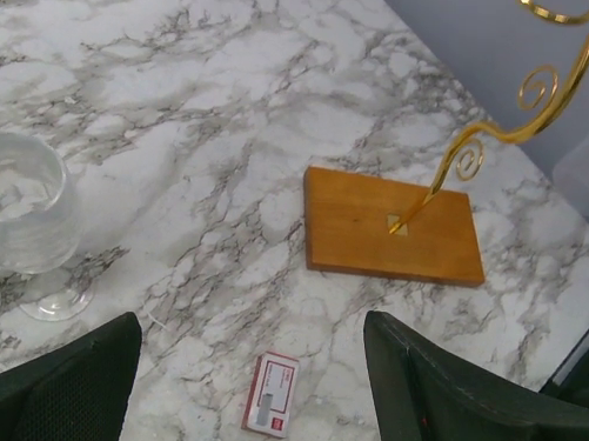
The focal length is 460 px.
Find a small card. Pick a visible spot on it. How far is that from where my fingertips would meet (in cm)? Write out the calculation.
Where the fingertips would meet: at (252, 322), depth ≈ 14.9 cm
Small card: at (274, 382), depth ≈ 41.6 cm
Ahead = object depth - fingertip depth = 41.6 - 14.9 = 26.7 cm
Right of the fingertips ≈ 0.7 cm
Down from the fingertips ≈ 8.8 cm
Straight-line distance = sqrt(ahead^2 + right^2 + down^2) = sqrt(26.7^2 + 0.7^2 + 8.8^2) = 28.1 cm
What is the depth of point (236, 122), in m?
0.539
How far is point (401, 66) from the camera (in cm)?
66.3
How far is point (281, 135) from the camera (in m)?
0.550
